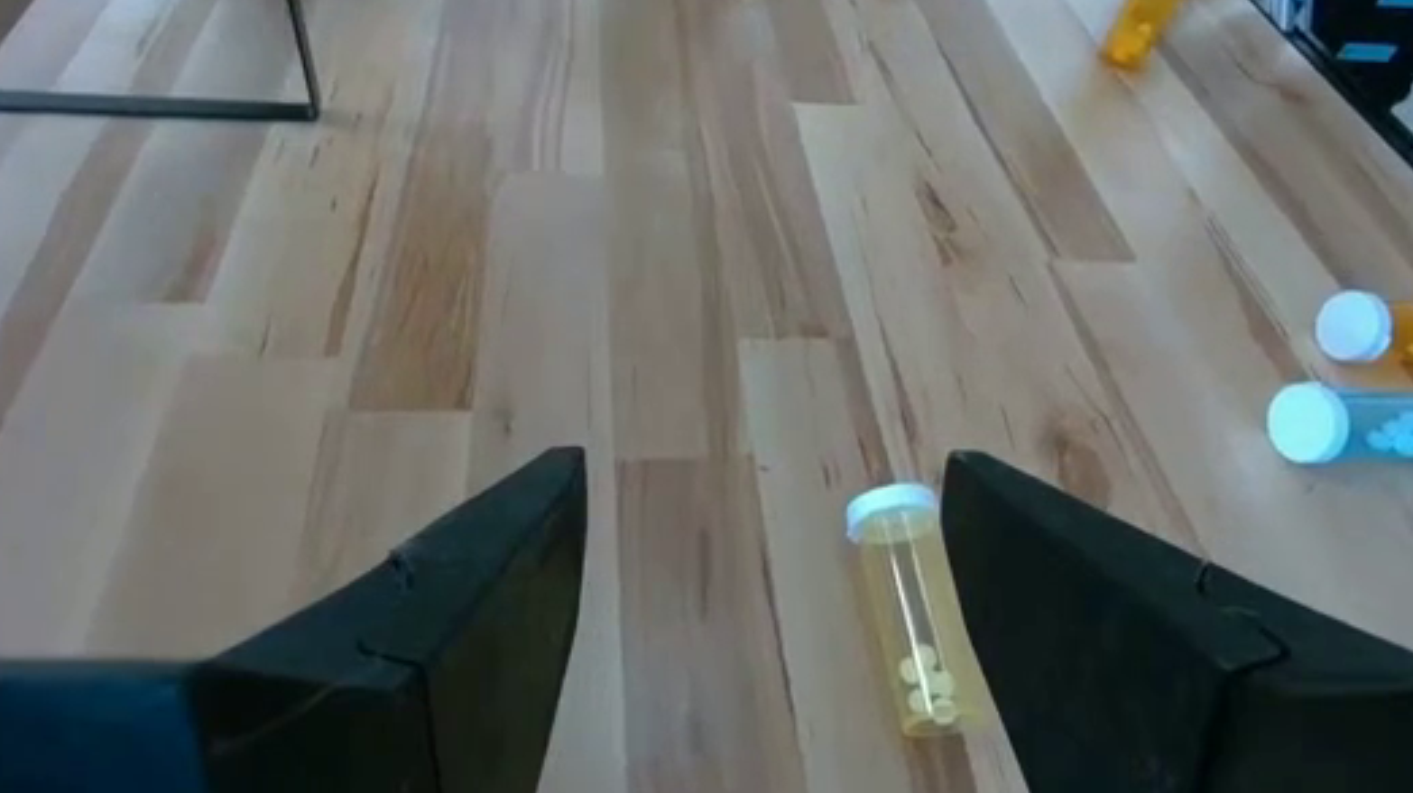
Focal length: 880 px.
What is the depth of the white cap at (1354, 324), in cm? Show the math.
Actual span ≈ 2.6 cm
Opposite edges: (1354, 290), (1354, 361)
Span in pixels = 361 - 290 = 71 px
Depth = focal length * actual span / span in pixels = 880 * 2.6 / 71 = 32.2 cm
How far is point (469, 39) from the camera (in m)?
0.408
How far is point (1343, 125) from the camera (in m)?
0.449
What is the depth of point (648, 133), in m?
0.376
